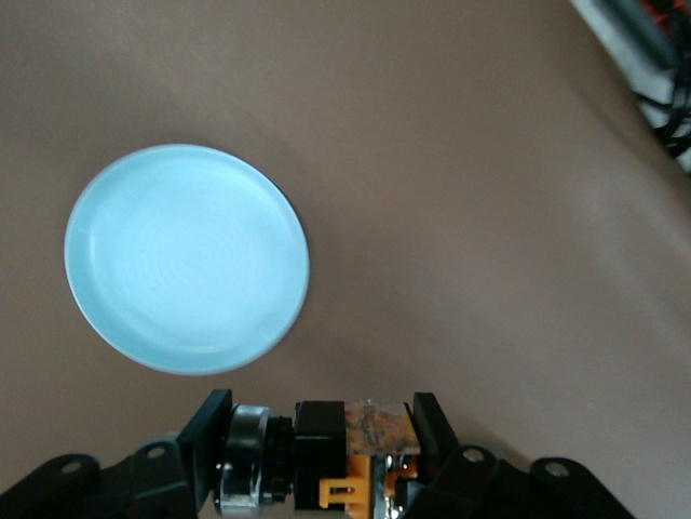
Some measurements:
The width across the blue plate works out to 185 mm.
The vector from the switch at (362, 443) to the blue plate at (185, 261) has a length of 257 mm.
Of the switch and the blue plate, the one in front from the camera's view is the switch.
